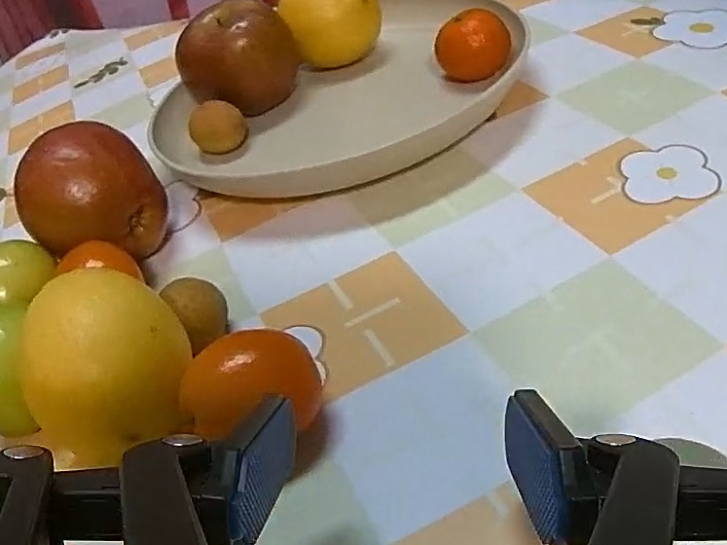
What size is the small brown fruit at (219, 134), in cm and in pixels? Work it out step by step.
Physical size ≈ 2.9 cm
Edge pixels: (206, 100), (227, 155)
Size in the image = √((227 - 206)² + (155 - 100)²) = 59 px
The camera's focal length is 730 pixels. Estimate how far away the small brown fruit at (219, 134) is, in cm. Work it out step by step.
Distance = focal length · physical size / size in the image = 730 · 2.9 / 59 = 35.9 cm
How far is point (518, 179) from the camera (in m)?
0.289
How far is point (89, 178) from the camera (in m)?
0.267
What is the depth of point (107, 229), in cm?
27.2
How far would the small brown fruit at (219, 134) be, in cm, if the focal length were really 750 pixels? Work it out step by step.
Distance = focal length · physical size / size in the image = 750 · 2.9 / 59 = 36.9 cm
